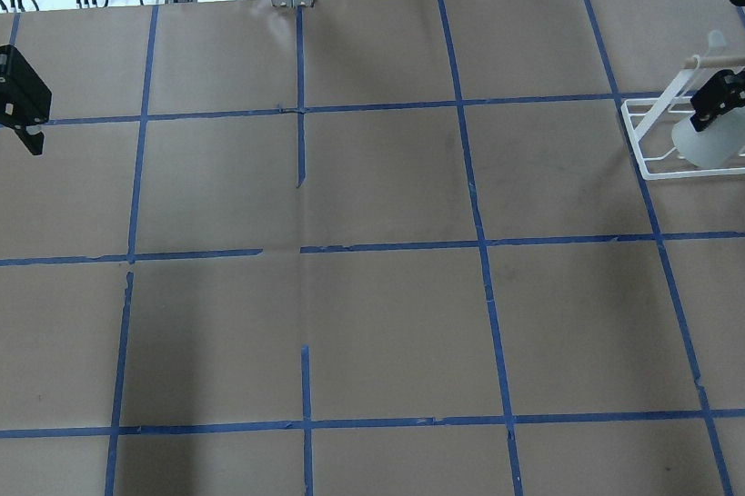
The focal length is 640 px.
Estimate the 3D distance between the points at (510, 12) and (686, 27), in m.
0.268
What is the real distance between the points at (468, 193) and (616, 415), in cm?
34.6
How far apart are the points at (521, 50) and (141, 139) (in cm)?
61.2
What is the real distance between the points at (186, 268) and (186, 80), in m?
0.333
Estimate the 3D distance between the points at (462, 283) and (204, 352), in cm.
35.6
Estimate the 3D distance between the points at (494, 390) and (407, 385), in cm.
10.9
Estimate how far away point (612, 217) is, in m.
0.873
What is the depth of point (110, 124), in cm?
99.2
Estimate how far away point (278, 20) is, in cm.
105.2
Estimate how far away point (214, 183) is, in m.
0.939
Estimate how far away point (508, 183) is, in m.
0.909
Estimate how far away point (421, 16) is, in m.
1.043
